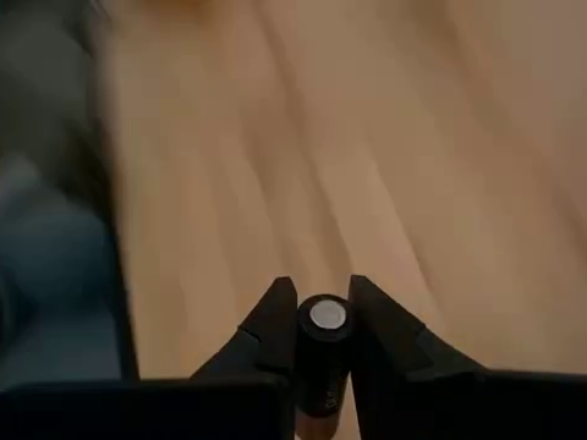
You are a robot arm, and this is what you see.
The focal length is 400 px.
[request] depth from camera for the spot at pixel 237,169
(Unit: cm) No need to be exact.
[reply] approx. 36 cm
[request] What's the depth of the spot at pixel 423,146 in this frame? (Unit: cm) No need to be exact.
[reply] approx. 30 cm
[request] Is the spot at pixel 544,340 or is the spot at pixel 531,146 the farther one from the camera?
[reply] the spot at pixel 531,146
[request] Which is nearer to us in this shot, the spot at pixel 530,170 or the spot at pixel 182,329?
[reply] the spot at pixel 530,170
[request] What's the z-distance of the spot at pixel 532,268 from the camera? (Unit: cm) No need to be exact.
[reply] approx. 24 cm
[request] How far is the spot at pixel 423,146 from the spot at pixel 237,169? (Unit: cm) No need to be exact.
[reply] approx. 16 cm
